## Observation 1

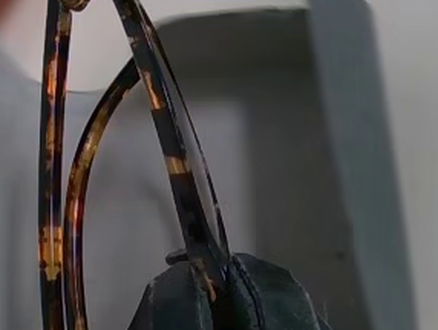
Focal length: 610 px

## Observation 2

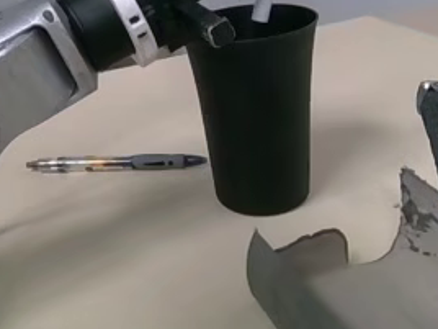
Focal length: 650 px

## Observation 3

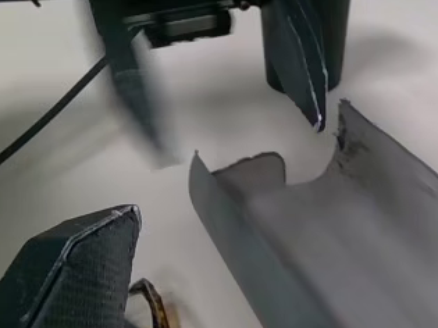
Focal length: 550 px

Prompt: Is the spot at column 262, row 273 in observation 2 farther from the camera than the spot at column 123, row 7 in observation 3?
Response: Yes.

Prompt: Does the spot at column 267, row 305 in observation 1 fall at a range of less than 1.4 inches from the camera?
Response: No.

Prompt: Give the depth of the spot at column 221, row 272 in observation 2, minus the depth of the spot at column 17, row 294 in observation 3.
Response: 11.7 inches.

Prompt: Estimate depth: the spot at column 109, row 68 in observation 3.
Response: Approx. 8.0 inches.

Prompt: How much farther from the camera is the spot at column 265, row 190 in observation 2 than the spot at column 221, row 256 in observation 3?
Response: 5.2 inches.

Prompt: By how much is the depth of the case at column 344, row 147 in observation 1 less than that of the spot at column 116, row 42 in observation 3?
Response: 2.2 inches.

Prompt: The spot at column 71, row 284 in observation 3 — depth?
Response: Approx. 2.9 inches.

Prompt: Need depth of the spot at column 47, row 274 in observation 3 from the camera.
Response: Approx. 2.8 inches.

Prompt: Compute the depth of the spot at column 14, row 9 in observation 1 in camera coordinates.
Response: Approx. 7.5 inches.

